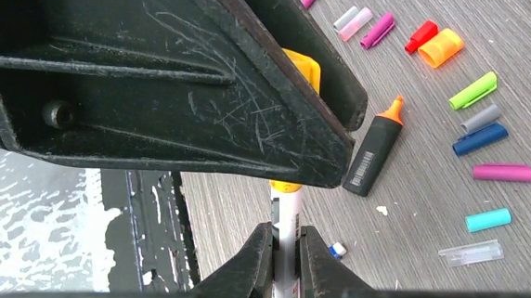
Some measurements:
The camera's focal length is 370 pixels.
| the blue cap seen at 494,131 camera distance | 11.5 in. |
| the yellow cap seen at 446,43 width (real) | 0.9 in. |
